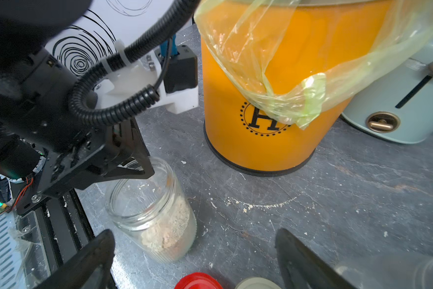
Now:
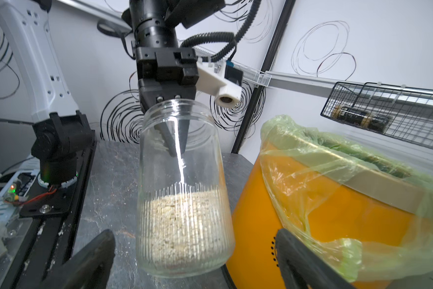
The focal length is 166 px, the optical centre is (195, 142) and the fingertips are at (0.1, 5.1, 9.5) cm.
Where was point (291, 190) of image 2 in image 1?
[239, 52]
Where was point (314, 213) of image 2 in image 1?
[271, 66]
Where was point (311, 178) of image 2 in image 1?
[257, 20]
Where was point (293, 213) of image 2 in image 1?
[250, 78]
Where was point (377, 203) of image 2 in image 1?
[345, 9]
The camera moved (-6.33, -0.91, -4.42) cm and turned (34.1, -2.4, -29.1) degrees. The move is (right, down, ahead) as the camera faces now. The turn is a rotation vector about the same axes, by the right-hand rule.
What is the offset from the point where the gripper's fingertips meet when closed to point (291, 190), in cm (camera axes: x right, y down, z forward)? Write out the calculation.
In image 1: (239, 52)
Lens distortion: small
With the camera's turn undone = (239, 52) rotated by (-34.1, 2.4, 29.1) degrees = (254, 185)
Shift in x = 254 - 291 = -37 px
Pixels from centre = 254 - 195 = 59 px
Depth = (focal length × move right - pixels from centre × move ahead) / shift = (166 × (-6.33) - 59 × (-4.42)) / (-37) = (-1050.78 - (-260.78)) / (-37) = -790 / (-37) = 21.4 cm
Right of the camera ≈ 12.5 cm
Down from the camera ≈ 5.8 cm
Offset = (right, down, depth) - fingertips = (12.5, 5.8, 21.4) - (0.1, 5.1, 9.5) = (12.4, 0.7, 11.9) cm
If I closed now, would that point be between the fingertips? no
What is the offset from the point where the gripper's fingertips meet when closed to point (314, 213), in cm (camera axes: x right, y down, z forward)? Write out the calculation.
In image 1: (271, 66)
Lens distortion: small
With the camera's turn undone = (271, 66) rotated by (-34.1, 2.4, 29.1) degrees = (281, 213)
Shift in x = 281 - 314 = -33 px
Pixels from centre = 281 - 195 = 86 px
Depth = (focal length × move right - pixels from centre × move ahead) / shift = (166 × (-6.33) - 86 × (-4.42)) / (-33) = (-1050.78 - (-380.12)) / (-33) = -670.66 / (-33) = 20.3 cm
Right of the camera ≈ 14.6 cm
Down from the camera ≈ 8.2 cm
Offset = (right, down, depth) - fingertips = (14.6, 8.2, 20.3) - (0.1, 5.1, 9.5) = (14.5, 3.1, 10.8) cm
If I closed now, would that point be between the fingertips? no
